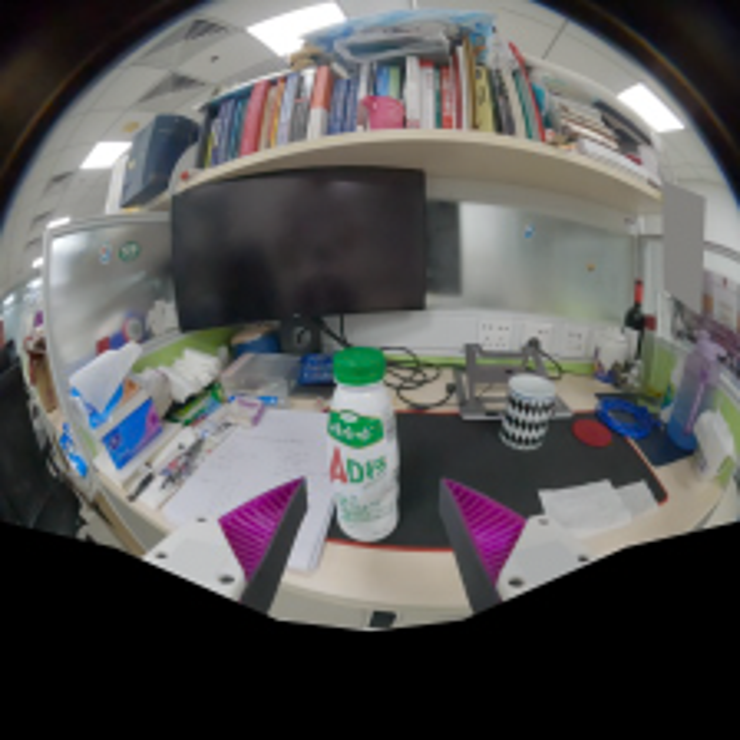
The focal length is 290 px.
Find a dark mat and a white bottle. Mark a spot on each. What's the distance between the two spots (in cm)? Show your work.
Dark mat: at (556, 460), depth ~ 34.8 cm
White bottle: at (365, 454), depth ~ 21.0 cm
Gap in the image plane ~ 28.9 cm
Depth gap = 34.8 - 21.0 = 13.8 cm
Straight-line distance = sqrt(gap in the image plane**2 + depth gap**2) = sqrt(28.9**2 + 13.8**2) = 32.0 cm
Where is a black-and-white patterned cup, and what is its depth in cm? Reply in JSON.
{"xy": [533, 411], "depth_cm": 35.8}
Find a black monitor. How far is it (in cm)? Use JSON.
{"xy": [302, 249], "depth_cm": 53.9}
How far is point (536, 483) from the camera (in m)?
0.314
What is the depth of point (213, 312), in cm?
55.7
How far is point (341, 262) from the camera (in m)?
0.562
